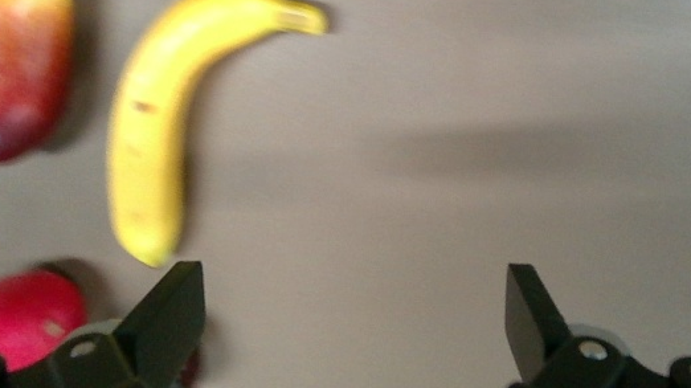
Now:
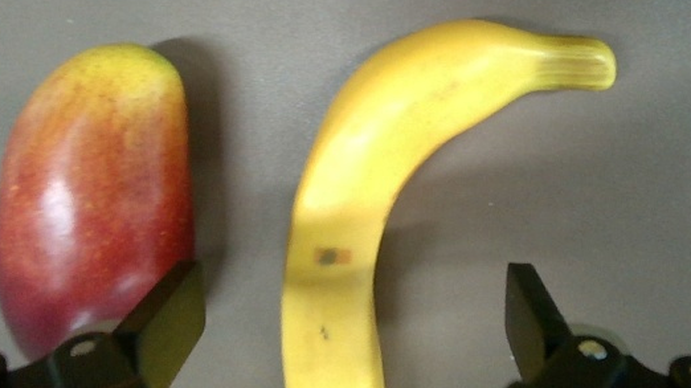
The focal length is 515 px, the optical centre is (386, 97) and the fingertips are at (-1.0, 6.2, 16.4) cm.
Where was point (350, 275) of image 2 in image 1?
[155, 121]
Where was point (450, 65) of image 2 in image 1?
[224, 9]
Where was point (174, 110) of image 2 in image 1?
[62, 11]
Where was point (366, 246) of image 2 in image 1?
[166, 105]
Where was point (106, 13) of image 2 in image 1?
out of view
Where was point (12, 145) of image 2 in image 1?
out of view
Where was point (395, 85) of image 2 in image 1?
[191, 16]
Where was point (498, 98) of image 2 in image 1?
[253, 31]
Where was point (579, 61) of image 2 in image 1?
[300, 16]
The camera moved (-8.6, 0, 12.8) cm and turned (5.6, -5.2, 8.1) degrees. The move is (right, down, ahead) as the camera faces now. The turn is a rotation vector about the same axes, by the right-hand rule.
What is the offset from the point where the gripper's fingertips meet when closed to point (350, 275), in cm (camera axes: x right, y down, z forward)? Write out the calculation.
Match in image 1: (155, 121)
Lens distortion: small
Without the rotation = (155, 121) rotated by (-5.6, 5.2, -8.1) degrees = (216, 198)
Shift in x = 216 - 350 = -134 px
Pixels from centre = 216 - 386 = -170 px
Depth = (focal length × move right - pixels from centre × move ahead) / shift = (515 × (-8.6) - (-170) × 12.8) / (-134) = (-4429 - (-2176)) / (-134) = -2253 / (-134) = 16.8 cm
Right of the camera = (x - centre x) × depth / focal length = (350 - 386) × 16.8 / 515 = -1.2 cm
Down from the camera = (y - centre y) × depth / focal length = (275 - 97) × 16.8 / 515 = 5.8 cm
Offset = (right, down, depth) - fingertips = (-1.2, 5.8, 16.8) - (-1.0, 6.2, 16.4) = (-0.2, -0.4, 0.4) cm
Between the fingers? yes
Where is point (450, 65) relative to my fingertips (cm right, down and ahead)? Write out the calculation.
Match in image 1: (224, 9)
Lens distortion: small
Without the rotation = (224, 9) rotated by (-5.6, 5.2, -8.1) degrees = (268, 81)
Shift in x = 268 - 450 = -182 px
Pixels from centre = 268 - 386 = -118 px
Depth = (focal length × move right - pixels from centre × move ahead) / shift = (515 × (-8.6) - (-118) × 12.8) / (-182) = (-4429 - (-1510.4)) / (-182) = -2918.6 / (-182) = 16.0 cm
Right of the camera = (x - centre x) × depth / focal length = (450 - 386) × 16.0 / 515 = 2.0 cm
Down from the camera = (y - centre y) × depth / focal length = (65 - 97) × 16.0 / 515 = -1.0 cm
Offset = (right, down, depth) - fingertips = (2.0, -1.0, 16.0) - (-1.0, 6.2, 16.4) = (3.0, -7.2, -0.4) cm
Between the fingers? no
